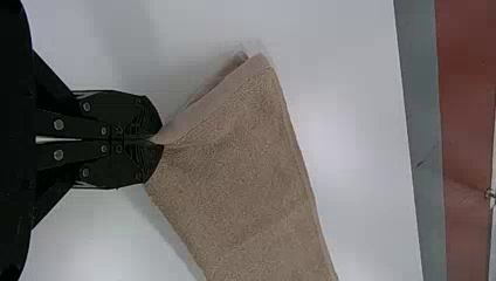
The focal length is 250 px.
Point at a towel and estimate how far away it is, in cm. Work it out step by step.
Position in the image: (228, 189)
Opposite edges: (159, 209), (303, 163)
Size in the image = √((303 − 159)² + (209 − 163)²) = 151 px
Real size ≈ 18.9 cm
Depth = focal length × real size ÷ size in the image = 250 × 18.9 ÷ 151 = 31.3 cm
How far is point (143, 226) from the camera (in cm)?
28.6
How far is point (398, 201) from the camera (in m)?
0.46
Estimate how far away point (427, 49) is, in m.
1.67
